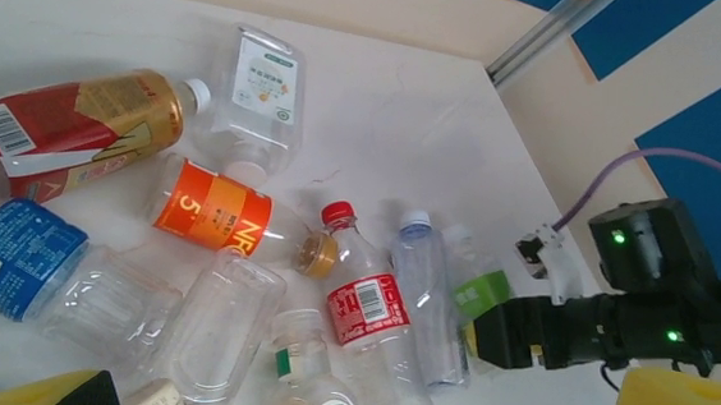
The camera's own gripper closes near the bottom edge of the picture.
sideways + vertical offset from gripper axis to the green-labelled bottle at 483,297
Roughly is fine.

12 cm to the right, 23 cm down

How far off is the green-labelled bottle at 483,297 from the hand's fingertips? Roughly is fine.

43 cm

